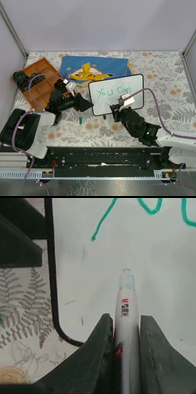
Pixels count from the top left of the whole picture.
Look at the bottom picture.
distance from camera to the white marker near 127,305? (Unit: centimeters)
16.2
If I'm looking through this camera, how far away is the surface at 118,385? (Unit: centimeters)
10.3
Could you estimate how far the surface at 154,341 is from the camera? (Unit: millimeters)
112
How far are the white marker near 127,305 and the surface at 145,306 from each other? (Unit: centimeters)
10.6
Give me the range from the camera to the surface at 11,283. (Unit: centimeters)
37.9
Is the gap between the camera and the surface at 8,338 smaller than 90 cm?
yes
